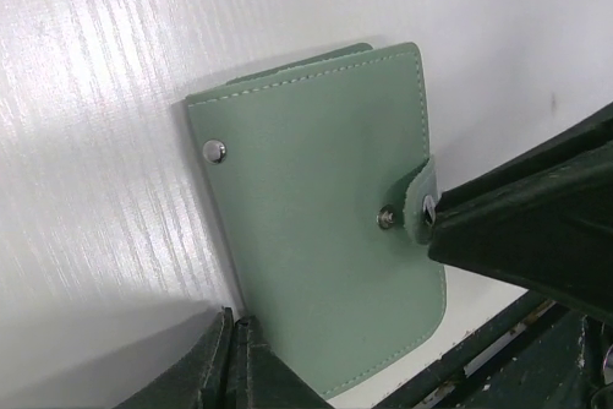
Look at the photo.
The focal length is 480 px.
### how much distance between gripper fingers and the green wallet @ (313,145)
About 0.059 m

